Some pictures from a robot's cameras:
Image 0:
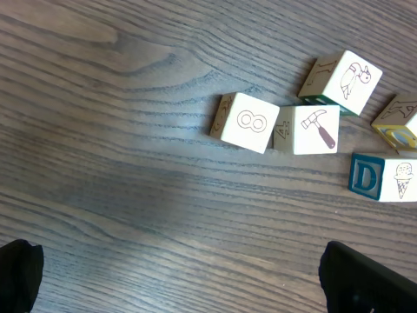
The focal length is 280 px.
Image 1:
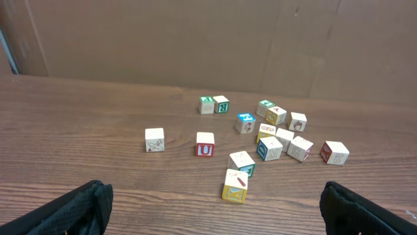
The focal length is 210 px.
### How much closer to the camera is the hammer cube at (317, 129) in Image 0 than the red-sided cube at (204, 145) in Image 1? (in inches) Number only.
6.8

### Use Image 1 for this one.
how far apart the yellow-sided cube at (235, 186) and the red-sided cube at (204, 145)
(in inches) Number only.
3.8

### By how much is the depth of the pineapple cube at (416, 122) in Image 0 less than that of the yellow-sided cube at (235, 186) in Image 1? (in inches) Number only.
3.6

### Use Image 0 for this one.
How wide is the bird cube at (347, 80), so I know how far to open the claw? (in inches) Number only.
1.6

